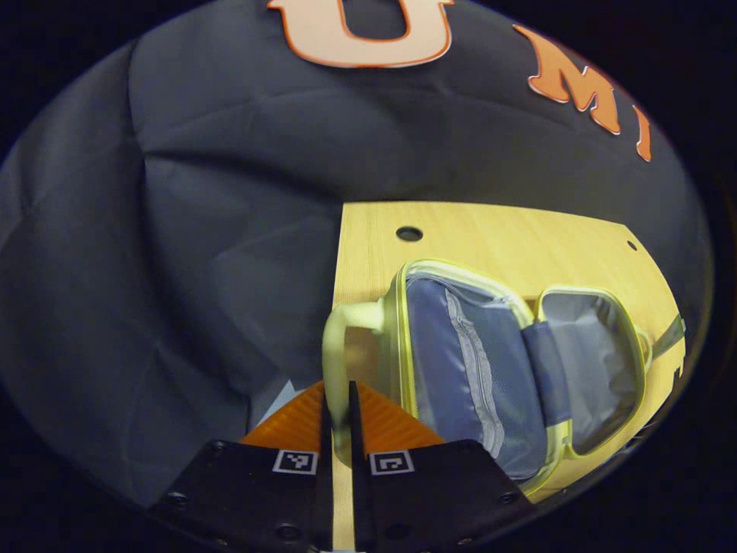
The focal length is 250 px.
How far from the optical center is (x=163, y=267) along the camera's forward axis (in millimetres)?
405

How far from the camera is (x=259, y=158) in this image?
39.9 centimetres

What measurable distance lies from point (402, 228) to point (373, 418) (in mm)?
430

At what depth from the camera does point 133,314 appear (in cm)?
33.3

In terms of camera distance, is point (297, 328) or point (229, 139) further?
point (297, 328)

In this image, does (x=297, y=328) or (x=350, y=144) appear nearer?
(x=350, y=144)

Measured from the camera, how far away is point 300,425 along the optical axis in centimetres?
8.4

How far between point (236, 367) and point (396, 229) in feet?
2.15

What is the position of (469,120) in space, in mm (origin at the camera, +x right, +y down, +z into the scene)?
(218, -357, 376)

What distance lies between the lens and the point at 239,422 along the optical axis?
2.138 ft

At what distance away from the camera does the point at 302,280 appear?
0.58 metres

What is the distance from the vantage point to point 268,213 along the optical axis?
47.4 cm

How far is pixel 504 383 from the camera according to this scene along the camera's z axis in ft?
0.68

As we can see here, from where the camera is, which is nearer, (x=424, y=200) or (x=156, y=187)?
(x=156, y=187)

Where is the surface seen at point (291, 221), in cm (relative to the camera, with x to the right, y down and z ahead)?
(-16.6, -13.8, 50.5)

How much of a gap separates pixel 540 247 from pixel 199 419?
3.358 feet

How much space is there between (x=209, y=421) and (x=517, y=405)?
796mm
